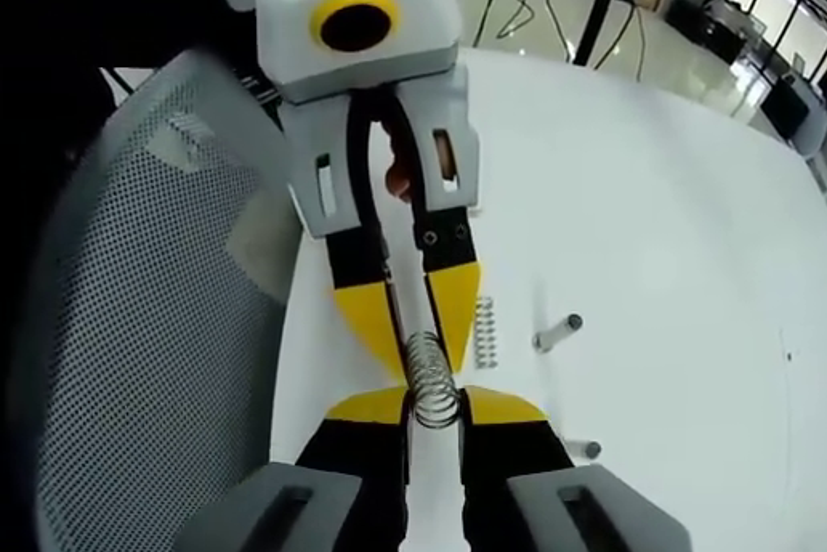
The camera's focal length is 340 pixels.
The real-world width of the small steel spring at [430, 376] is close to 0.7 in.
